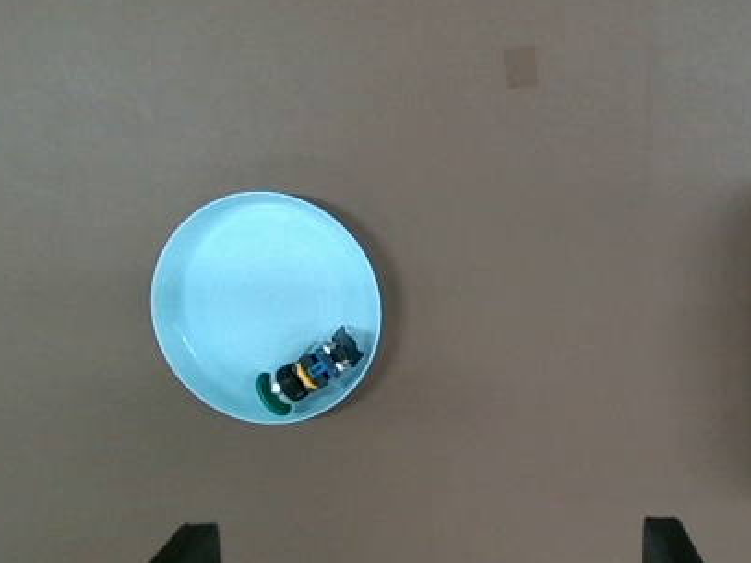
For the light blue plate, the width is 0.18 m.
